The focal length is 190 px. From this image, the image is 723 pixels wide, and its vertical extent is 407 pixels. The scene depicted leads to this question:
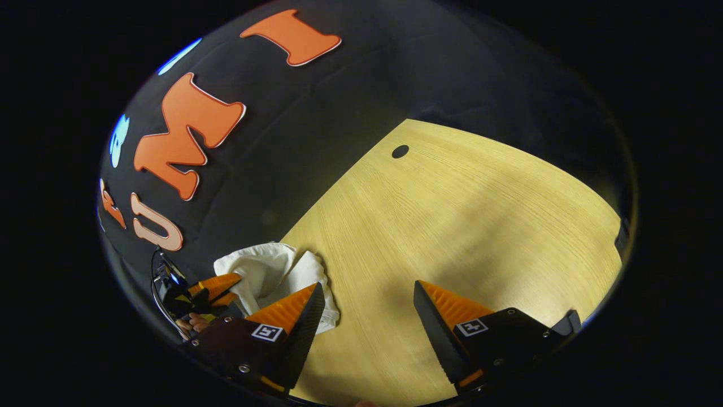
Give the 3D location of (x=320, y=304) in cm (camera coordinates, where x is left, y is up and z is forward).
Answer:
(3.4, -8.7, 12.3)

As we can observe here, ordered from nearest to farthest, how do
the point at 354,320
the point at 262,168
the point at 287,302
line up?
the point at 287,302 < the point at 354,320 < the point at 262,168

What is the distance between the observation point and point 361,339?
24.0 cm

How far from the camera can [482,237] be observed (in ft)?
0.71

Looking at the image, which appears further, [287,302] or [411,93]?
[411,93]

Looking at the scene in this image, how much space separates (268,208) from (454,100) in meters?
0.71

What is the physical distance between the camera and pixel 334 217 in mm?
477

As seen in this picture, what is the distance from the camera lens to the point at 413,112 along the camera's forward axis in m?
0.50

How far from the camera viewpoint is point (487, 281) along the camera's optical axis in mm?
181

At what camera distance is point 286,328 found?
71 mm

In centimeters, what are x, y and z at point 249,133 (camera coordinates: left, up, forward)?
(28.4, 21.2, 35.5)

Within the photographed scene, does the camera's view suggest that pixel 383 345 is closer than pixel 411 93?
Yes

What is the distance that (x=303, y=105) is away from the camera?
369 mm

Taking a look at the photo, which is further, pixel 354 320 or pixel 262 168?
pixel 262 168

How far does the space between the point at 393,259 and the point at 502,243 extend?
0.18m

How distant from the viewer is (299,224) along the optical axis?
60.0 cm

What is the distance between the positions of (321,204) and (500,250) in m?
0.50

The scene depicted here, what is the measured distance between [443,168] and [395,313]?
31.1 centimetres

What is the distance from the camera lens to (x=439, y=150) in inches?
14.00

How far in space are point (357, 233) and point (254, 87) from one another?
474 millimetres

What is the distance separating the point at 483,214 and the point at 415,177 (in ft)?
0.56

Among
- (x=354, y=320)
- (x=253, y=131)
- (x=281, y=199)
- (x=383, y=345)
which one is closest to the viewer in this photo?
(x=383, y=345)

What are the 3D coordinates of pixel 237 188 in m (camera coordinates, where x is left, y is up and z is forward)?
(0.367, 0.065, 0.435)
